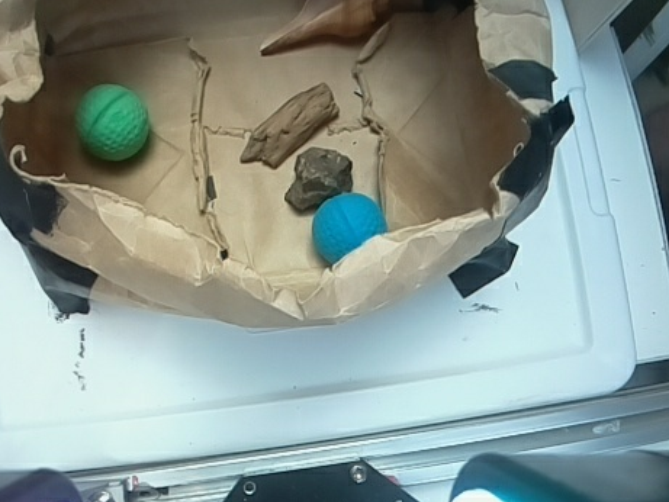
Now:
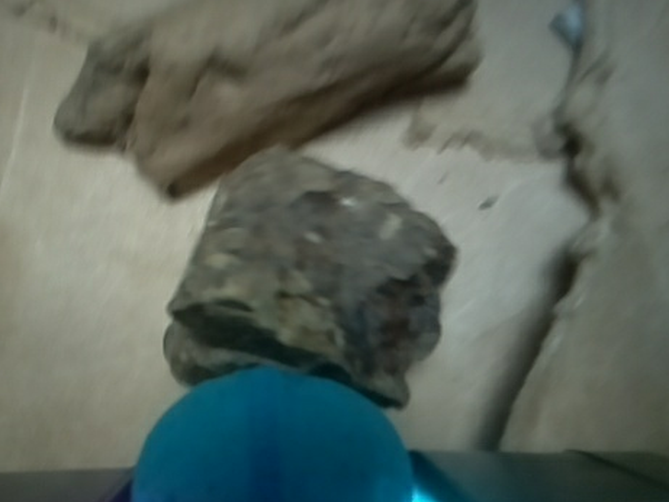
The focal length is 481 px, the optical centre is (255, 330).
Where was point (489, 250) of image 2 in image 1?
[359, 154]
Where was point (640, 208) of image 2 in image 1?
[392, 130]
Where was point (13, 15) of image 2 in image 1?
[213, 133]
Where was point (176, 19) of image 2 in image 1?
[269, 124]
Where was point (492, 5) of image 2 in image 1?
[338, 93]
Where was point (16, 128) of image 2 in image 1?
[229, 162]
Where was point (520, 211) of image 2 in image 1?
[362, 142]
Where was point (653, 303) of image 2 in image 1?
[404, 152]
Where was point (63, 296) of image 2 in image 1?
[258, 200]
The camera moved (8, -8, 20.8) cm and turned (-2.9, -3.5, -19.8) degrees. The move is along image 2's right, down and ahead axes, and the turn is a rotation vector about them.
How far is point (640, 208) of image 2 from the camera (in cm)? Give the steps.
In image 1: (392, 130)
Lens distortion: too large to triangulate
Estimated depth ≈ 7.2 cm
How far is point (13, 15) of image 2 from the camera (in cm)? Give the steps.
In image 1: (213, 133)
Lens distortion: too large to triangulate
Estimated depth ≈ 7.8 cm
